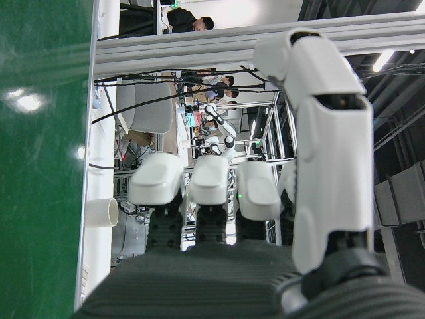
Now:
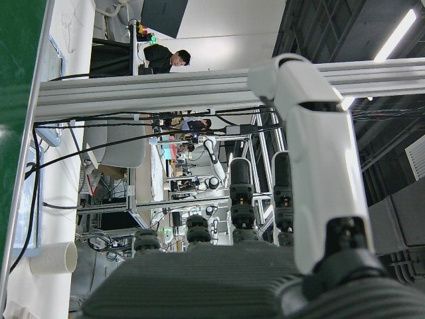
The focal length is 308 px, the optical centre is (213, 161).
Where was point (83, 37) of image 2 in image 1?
[111, 1]
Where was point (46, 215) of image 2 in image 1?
[89, 174]
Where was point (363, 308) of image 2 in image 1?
on the gripper
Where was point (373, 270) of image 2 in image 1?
on the gripper
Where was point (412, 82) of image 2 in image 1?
out of view
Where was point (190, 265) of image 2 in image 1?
on the gripper
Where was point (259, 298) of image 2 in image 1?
on the gripper
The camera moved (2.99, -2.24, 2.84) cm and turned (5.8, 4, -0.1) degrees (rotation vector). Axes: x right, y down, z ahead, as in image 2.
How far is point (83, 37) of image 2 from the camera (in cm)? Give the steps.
Same point in image 1: (111, 1)
Lens distortion: small
Corrected for the turn = (111, 1) rotated by (-5.8, -4, 0.1) degrees = (92, 35)
Parallax in x = 92 - 83 = 9 px, too small to triangulate
Depth ≈ 135.8 cm
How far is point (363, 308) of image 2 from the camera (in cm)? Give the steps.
Same point in image 1: it moves with the camera, so can't triangulate
Depth ≈ 7.9 cm
